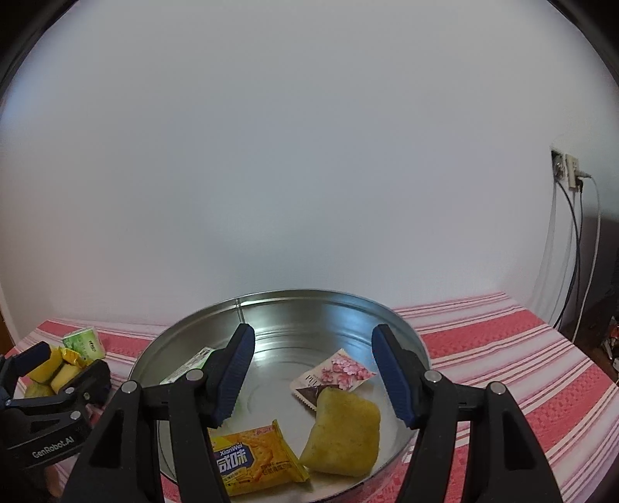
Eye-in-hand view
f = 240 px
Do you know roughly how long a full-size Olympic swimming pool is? An Olympic swimming pool is 50 metres long.
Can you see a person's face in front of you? No, there is no face in view.
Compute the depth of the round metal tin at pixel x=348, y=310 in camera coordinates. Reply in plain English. I'd estimate 26.2 cm.
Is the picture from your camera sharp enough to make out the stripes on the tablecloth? Yes, the stripes on the tablecloth are clearly visible.
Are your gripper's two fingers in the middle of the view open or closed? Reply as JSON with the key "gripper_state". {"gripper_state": "open"}
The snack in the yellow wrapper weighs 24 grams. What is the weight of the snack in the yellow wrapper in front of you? 24 grams
